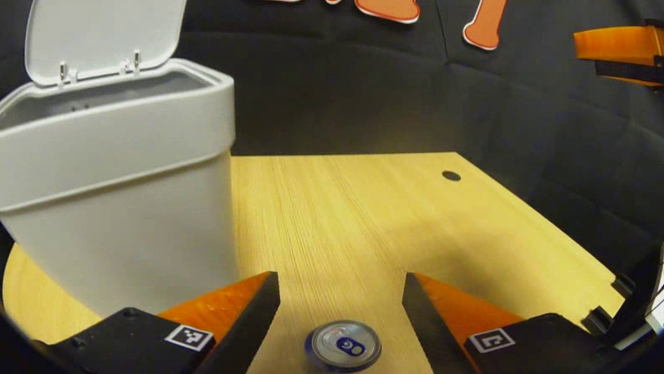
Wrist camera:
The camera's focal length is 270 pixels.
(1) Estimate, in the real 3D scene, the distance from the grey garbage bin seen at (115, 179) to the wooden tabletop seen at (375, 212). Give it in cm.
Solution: 46.8 cm
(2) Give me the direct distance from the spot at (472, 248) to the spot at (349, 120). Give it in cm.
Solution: 44.7 cm
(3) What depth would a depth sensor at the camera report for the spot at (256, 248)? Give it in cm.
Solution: 41.7 cm
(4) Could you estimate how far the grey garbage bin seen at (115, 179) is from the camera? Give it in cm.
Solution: 13.0 cm
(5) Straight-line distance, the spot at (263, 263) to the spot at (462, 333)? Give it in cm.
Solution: 35.6 cm
